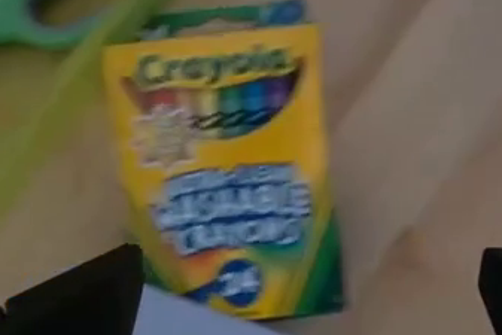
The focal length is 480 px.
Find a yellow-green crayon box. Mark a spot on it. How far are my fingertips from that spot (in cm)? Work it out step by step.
Where the fingertips would meet: at (319, 271), depth ≈ 11.0 cm
Yellow-green crayon box: at (216, 115), depth ≈ 16.2 cm
Ahead = object depth - fingertip depth = 16.2 - 11.0 = 5.2 cm
Right of the fingertips ≈ -2.9 cm
Down from the fingertips ≈ -4.3 cm
Straight-line distance = √(ahead² + right² + down²) = √(5.2² + (-2.9)² + (-4.3)²) = 7.3 cm
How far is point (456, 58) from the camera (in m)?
0.192
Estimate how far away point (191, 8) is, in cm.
18.7
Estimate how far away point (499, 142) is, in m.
0.193
